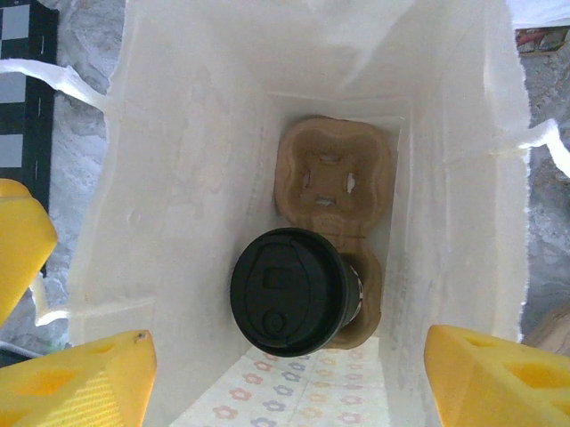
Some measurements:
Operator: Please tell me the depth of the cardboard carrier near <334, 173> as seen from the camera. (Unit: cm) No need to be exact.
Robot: 36
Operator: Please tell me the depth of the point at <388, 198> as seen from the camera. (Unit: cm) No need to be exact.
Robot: 33
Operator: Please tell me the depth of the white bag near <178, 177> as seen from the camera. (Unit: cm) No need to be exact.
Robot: 17
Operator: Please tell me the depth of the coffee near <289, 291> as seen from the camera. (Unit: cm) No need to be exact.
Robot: 23
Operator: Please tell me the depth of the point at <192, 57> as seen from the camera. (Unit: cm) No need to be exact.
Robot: 16
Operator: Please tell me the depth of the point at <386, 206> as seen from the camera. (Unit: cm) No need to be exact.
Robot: 33
